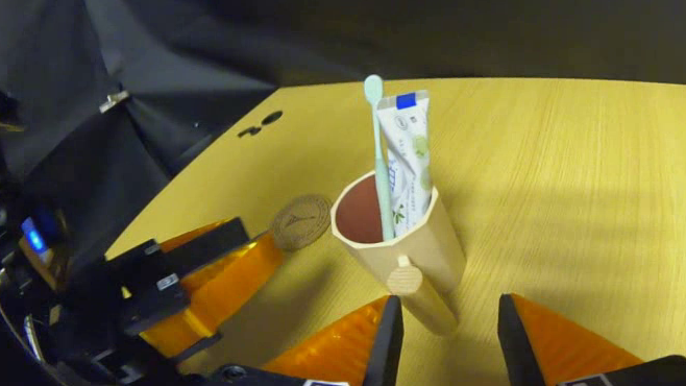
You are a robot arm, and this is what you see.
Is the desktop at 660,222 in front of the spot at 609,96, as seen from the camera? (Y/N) Y
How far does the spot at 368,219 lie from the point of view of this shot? The depth is 10.5 inches.
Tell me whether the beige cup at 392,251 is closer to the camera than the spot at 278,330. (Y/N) Y
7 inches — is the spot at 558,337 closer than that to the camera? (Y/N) Y
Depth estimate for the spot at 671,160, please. 8.1 inches or so.
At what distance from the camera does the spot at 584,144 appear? The depth is 11.1 inches.
